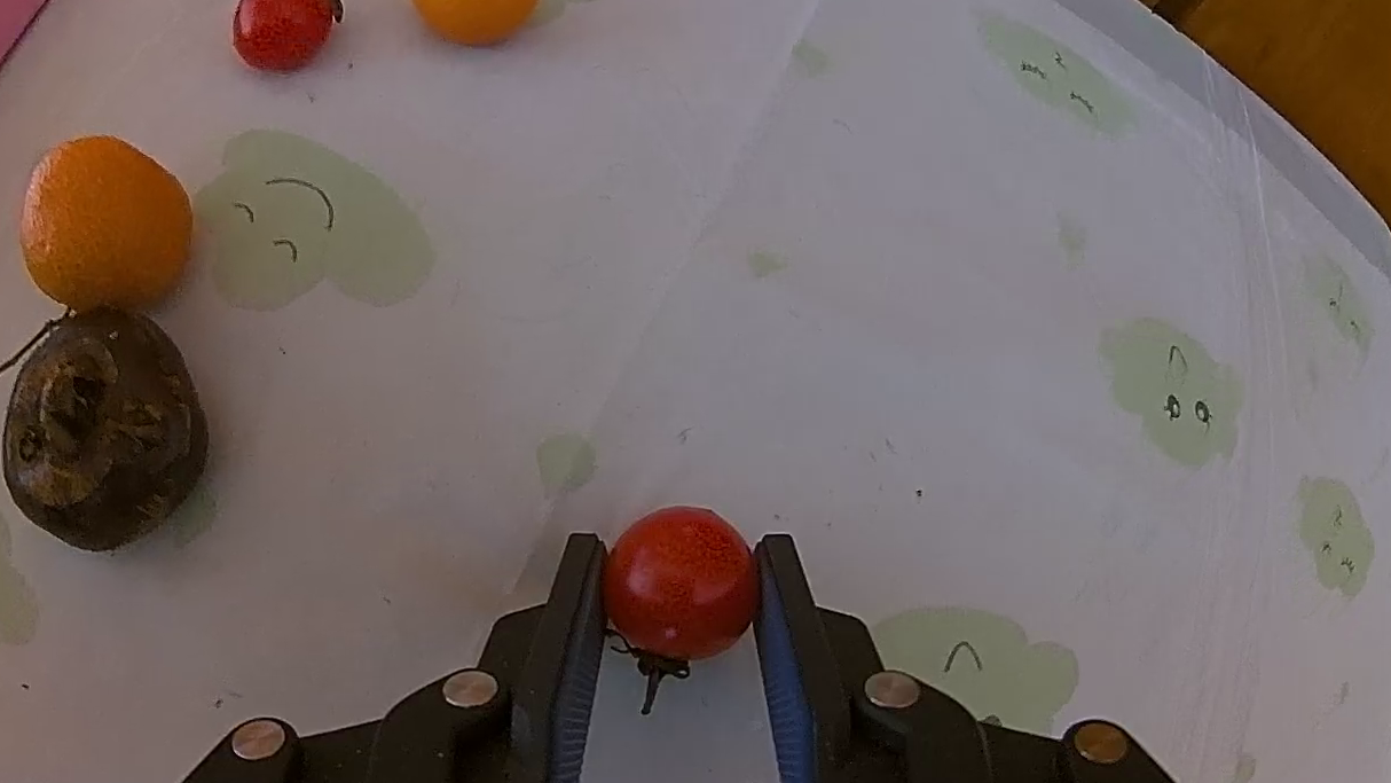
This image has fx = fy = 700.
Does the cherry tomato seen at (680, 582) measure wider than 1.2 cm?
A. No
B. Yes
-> B
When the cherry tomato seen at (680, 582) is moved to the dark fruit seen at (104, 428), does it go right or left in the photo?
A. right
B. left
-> B
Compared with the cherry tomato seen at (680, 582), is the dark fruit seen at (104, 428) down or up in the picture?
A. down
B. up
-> B
